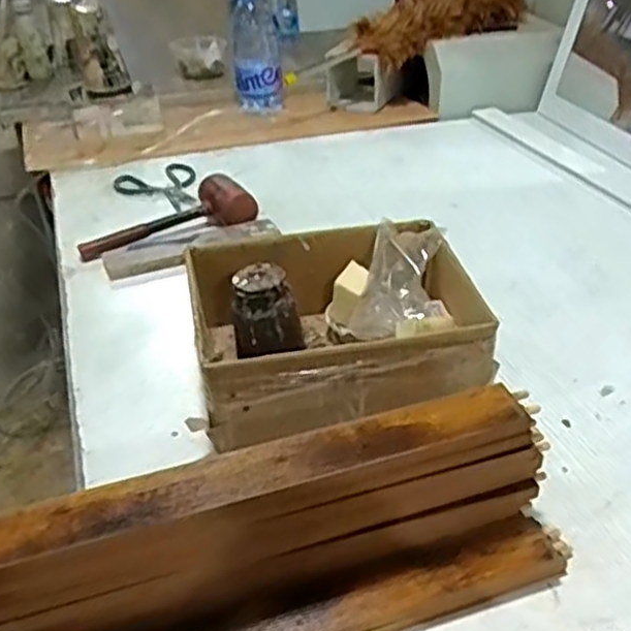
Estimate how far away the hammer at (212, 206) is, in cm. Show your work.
Opposite edges: (77, 247), (257, 203)
Actual size across the line of sight ≈ 29.4 cm
Size in pixels = sqrt((257 - 77)^2 + (247 - 203)^2) = 185 px
Focal length ≈ 730 px
Depth = focal length * actual size / size in pixels = 730 * 29.4 / 185 = 116.0 cm
